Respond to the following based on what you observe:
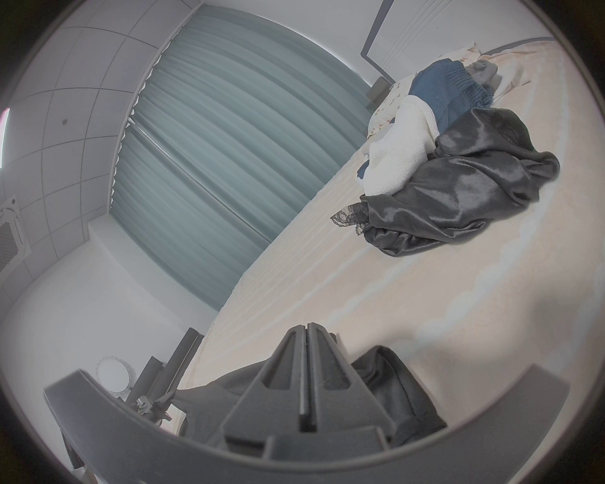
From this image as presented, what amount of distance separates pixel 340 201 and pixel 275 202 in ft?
3.46

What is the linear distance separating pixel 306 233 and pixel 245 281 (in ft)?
2.15

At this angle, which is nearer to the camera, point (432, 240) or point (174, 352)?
point (432, 240)

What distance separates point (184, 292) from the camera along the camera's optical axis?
6.726ft

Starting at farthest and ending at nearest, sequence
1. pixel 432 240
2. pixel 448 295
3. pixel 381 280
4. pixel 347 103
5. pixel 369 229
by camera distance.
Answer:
1. pixel 347 103
2. pixel 369 229
3. pixel 381 280
4. pixel 432 240
5. pixel 448 295

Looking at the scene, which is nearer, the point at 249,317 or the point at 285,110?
the point at 249,317

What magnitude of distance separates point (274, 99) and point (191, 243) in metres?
1.73

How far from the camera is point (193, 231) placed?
1640 mm

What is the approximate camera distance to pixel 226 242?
5.478ft

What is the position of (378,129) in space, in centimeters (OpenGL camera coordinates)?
(39.8, 58.5, -70.1)

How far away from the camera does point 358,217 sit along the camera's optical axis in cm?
20.9

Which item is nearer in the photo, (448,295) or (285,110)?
(448,295)

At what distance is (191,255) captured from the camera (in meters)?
1.79

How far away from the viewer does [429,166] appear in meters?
0.14

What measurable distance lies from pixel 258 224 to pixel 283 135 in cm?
82.7

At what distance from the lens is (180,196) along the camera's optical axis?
4.830ft

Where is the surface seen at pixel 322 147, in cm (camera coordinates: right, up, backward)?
(16.6, 77.5, -123.5)

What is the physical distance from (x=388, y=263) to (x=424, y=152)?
14.1cm

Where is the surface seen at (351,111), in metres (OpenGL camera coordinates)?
(0.407, 1.080, -1.103)

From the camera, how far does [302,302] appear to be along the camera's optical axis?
0.28 meters

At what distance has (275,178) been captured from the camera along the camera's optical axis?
135.0 cm

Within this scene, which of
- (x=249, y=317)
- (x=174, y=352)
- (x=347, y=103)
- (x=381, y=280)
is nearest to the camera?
(x=381, y=280)

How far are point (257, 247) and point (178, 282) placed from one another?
4.984ft
